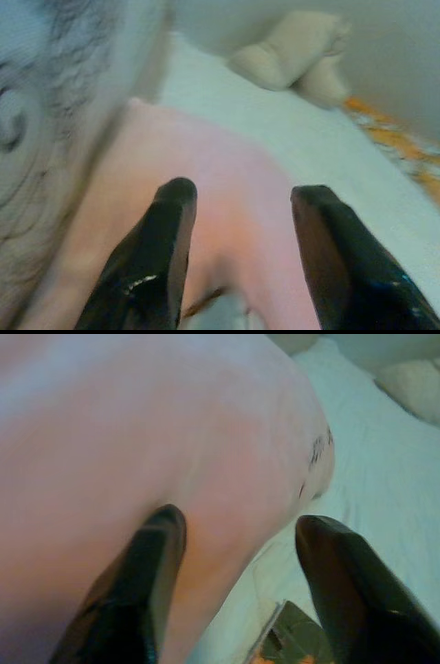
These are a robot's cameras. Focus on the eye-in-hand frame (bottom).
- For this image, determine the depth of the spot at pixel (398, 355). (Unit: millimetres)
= 867
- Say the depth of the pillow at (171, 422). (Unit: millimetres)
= 111
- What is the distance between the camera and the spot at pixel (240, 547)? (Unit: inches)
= 5
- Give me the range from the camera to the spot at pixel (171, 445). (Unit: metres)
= 0.11
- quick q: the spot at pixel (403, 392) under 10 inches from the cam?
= no
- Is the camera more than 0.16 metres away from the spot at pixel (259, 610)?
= yes
